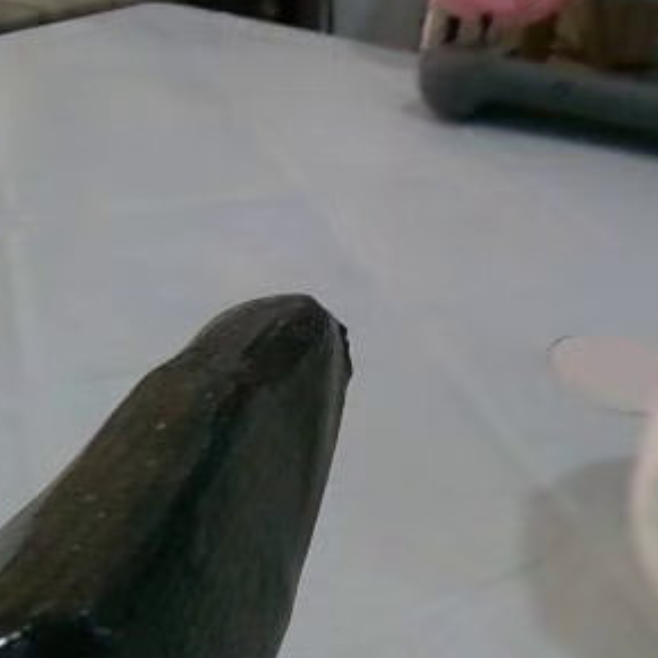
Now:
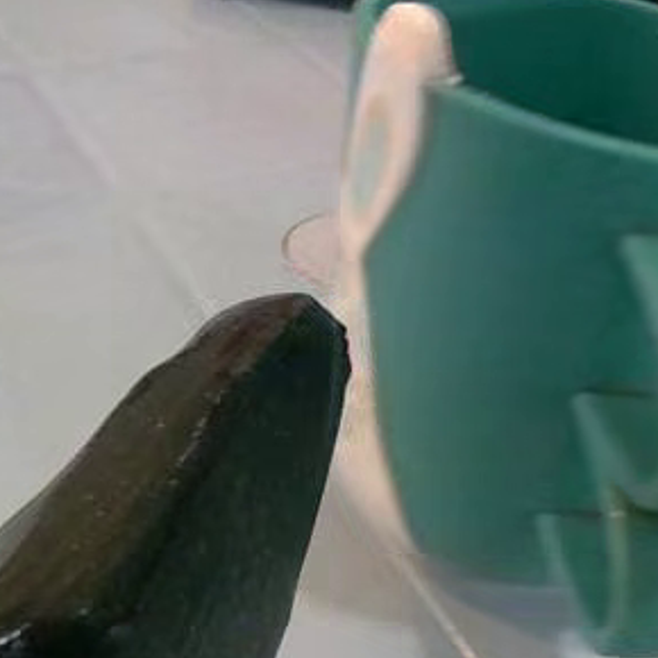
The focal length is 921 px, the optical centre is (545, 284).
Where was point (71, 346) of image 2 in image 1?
[385, 446]
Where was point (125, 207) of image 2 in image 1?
[406, 321]
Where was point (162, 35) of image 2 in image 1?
[406, 161]
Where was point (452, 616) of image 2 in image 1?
out of view
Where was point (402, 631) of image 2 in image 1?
out of view
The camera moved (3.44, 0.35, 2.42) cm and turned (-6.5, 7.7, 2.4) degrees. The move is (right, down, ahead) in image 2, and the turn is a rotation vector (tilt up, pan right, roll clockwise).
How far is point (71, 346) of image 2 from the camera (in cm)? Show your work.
In image 1: (385, 446)
Lens distortion: small
With the camera's turn undone = (385, 446) rotated by (6.5, -7.7, -2.4) degrees = (262, 353)
Shift in x = 262 - 71 = 191 px
Pixels from centre = 262 - 545 = -283 px
Depth = (focal length · move right - pixels from centre · move ahead) / shift = (921 · 3.44 - (-283) · 2.42) / 191 = (3168.24 - (-684.86)) / 191 = 3853.1 / 191 = 20.2 cm
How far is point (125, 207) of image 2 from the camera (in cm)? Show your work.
In image 1: (406, 321)
Lens distortion: small
With the camera's turn undone = (406, 321) rotated by (6.5, -7.7, -2.4) degrees = (275, 224)
Shift in x = 275 - 125 = 150 px
Pixels from centre = 275 - 545 = -270 px
Depth = (focal length · move right - pixels from centre · move ahead) / shift = (921 · 3.44 - (-270) · 2.42) / 150 = (3168.24 - (-653.4)) / 150 = 3821.64 / 150 = 25.5 cm
